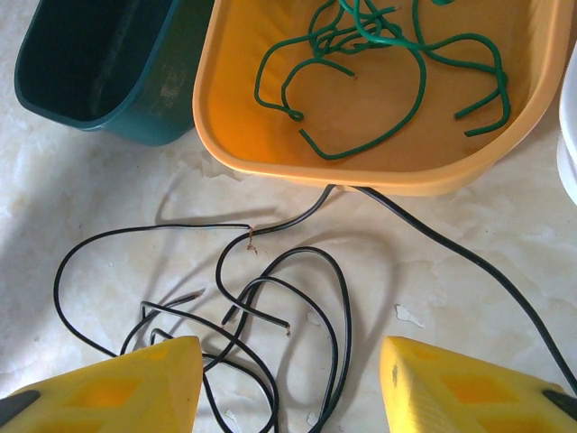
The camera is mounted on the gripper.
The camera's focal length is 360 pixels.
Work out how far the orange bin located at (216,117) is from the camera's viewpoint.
193 mm.
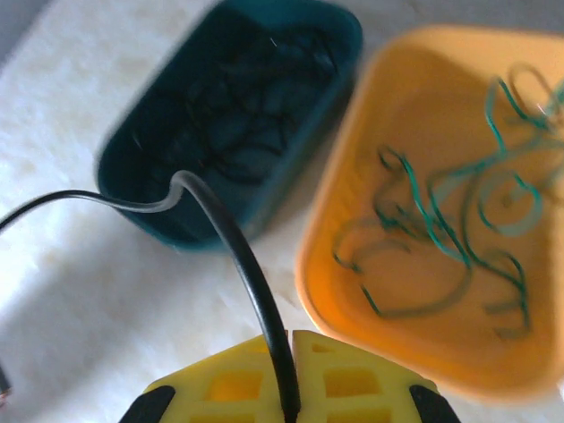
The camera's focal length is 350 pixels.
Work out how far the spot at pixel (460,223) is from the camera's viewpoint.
272 mm.
